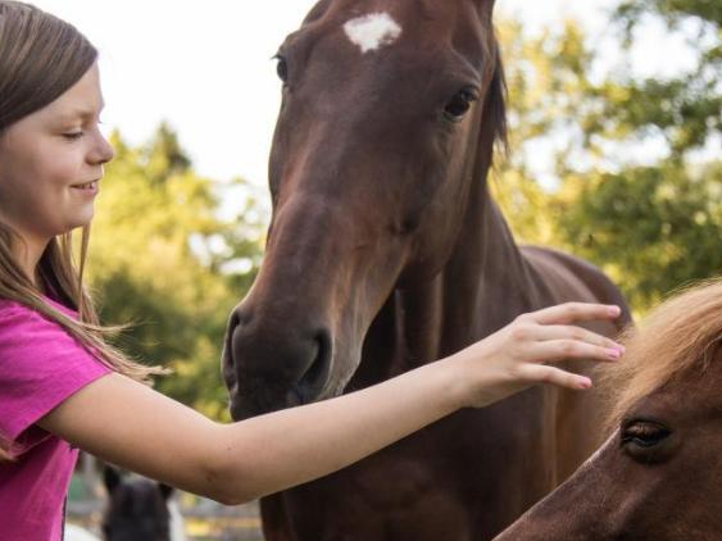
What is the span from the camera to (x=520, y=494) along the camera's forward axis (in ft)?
11.5

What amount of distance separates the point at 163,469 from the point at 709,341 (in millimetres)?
861

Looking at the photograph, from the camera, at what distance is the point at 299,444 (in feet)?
6.13

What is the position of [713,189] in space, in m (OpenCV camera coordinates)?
(5.17, -1.19, 22.09)

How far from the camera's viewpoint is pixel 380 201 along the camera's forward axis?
3056 millimetres

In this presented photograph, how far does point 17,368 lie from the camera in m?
1.99

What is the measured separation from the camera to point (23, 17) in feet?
7.10

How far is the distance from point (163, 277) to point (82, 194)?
38.3 meters

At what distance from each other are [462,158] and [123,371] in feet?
4.80

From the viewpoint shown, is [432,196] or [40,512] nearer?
[40,512]

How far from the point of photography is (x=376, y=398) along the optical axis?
1.86 meters

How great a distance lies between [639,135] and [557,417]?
18877 millimetres

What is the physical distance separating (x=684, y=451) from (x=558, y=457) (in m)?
1.70

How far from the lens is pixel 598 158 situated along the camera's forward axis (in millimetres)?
32494

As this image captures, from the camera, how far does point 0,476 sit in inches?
81.4

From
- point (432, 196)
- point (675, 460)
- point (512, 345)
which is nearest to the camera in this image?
point (512, 345)

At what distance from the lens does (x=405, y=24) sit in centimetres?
326

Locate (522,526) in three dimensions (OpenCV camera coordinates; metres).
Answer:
(0.24, 0.38, 2.20)

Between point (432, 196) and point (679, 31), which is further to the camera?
point (679, 31)

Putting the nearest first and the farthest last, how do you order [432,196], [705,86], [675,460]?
[675,460]
[432,196]
[705,86]

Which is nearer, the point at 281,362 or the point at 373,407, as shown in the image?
the point at 373,407

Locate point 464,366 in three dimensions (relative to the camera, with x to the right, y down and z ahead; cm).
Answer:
(13, 12, 183)

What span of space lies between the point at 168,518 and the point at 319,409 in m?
5.78
